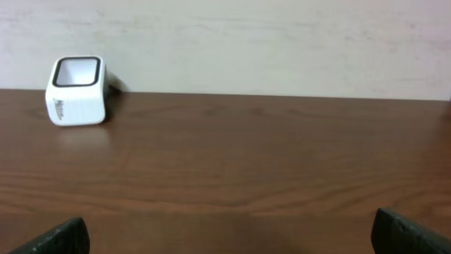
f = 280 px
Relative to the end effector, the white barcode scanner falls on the left.
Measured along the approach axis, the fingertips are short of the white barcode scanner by 369 mm.
